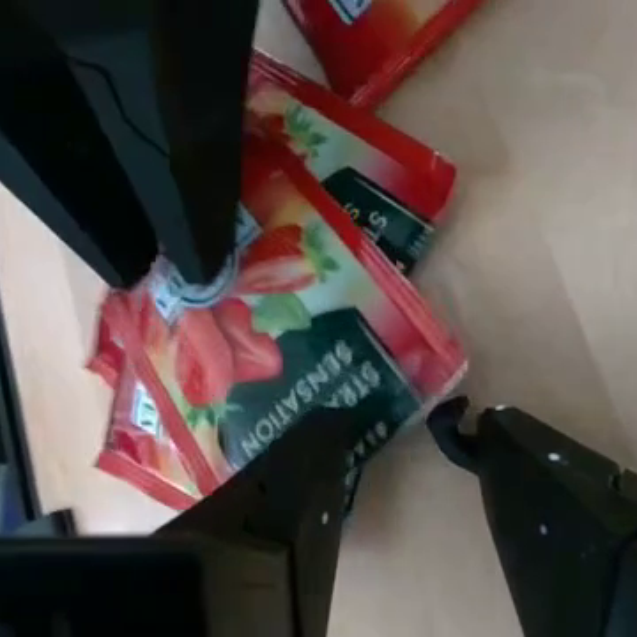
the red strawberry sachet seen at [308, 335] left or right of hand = Left
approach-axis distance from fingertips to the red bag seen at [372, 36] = 1.4in
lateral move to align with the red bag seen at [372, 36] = Left: 0.3in
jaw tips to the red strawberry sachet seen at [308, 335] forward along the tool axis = 0.4in
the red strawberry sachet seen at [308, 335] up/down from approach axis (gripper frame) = Up: 0.5in
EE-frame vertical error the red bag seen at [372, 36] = Up: 2.7in
